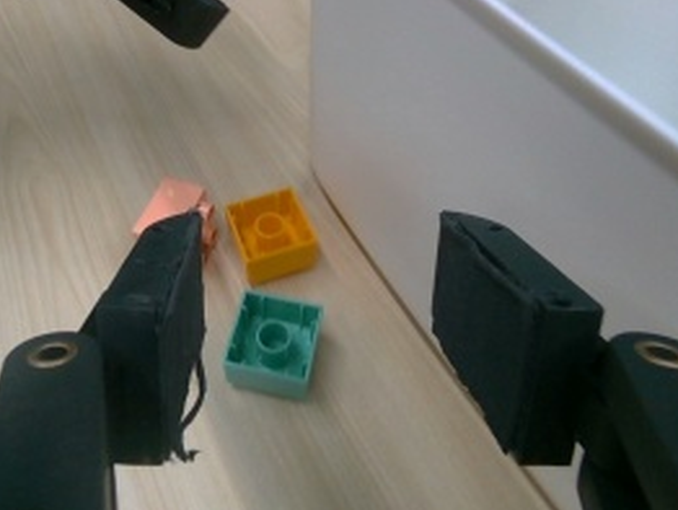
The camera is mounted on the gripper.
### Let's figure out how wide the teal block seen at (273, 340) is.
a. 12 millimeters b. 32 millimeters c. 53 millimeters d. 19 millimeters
b

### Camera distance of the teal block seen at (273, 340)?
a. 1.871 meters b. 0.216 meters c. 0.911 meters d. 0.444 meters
b

